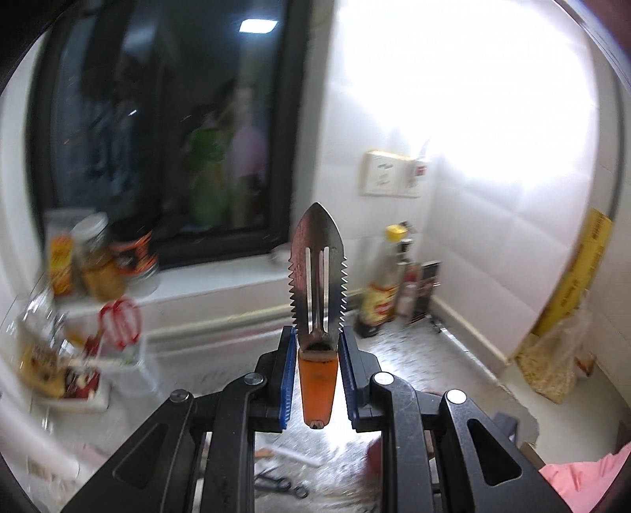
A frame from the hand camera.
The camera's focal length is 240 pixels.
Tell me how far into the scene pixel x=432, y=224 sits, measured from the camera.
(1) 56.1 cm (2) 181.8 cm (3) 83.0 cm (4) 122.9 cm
(1) 56.1 cm
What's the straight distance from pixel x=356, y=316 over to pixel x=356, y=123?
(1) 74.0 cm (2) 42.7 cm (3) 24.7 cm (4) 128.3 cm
(2) 42.7 cm
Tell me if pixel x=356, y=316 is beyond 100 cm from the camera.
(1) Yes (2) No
(2) No
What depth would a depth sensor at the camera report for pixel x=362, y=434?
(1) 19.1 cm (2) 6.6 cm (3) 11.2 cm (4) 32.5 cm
(4) 32.5 cm
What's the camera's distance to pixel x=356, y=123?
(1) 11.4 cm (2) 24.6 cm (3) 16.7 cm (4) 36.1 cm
(4) 36.1 cm
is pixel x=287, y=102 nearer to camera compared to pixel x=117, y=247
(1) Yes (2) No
(2) No
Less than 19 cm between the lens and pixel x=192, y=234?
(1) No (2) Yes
(1) No
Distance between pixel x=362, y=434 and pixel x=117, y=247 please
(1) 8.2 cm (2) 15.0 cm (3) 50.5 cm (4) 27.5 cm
(3) 50.5 cm
